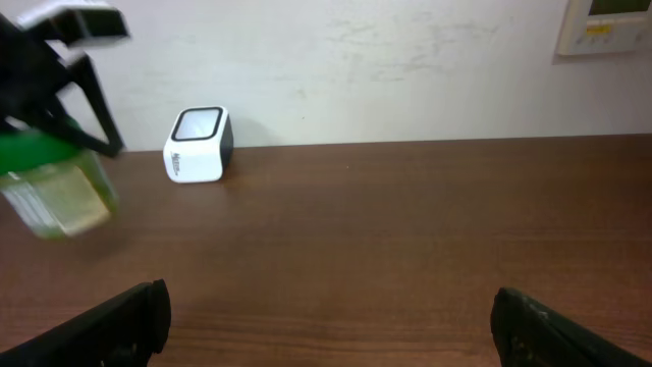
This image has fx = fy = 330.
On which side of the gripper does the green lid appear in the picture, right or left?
Left
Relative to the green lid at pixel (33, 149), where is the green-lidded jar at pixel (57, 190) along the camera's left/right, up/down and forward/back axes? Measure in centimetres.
Right by 0.8 cm; down by 3.1 cm; forward by 1.3 cm
